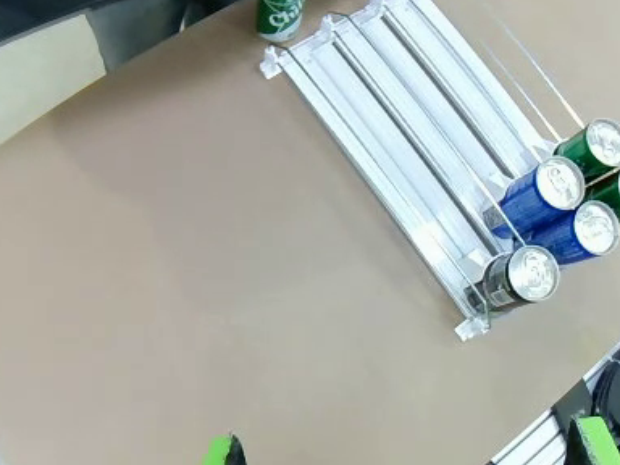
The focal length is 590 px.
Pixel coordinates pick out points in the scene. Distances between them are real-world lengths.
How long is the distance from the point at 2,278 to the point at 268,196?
30.3 cm

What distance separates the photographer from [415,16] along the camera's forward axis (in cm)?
68.0

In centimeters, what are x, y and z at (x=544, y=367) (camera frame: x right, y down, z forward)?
(26.4, 15.0, 61.0)

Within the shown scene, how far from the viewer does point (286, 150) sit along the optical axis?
24.79 inches

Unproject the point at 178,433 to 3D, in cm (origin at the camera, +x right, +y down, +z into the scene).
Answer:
(-13.5, 19.9, 55.6)

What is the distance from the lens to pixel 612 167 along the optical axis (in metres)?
0.515

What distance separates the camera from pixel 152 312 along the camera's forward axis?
579mm

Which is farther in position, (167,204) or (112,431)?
(167,204)

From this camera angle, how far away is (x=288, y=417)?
571mm

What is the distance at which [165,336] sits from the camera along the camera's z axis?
0.575 m

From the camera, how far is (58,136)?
608 mm

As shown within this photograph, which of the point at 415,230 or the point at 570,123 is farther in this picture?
the point at 570,123

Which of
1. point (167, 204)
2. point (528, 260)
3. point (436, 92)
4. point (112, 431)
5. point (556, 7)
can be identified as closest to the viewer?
point (528, 260)

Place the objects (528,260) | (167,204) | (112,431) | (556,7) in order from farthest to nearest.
1. (556,7)
2. (167,204)
3. (112,431)
4. (528,260)

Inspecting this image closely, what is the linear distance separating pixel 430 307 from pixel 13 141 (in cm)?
50.0

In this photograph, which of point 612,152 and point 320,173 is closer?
point 612,152

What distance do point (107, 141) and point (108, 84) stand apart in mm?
69

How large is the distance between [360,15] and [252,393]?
0.446m

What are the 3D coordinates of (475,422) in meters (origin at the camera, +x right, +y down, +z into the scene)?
(0.177, 0.204, 0.589)

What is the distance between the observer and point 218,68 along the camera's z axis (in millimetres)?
642

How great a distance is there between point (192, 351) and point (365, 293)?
0.618 ft

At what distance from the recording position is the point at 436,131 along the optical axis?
65.0cm

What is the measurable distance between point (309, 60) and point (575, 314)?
1.395ft
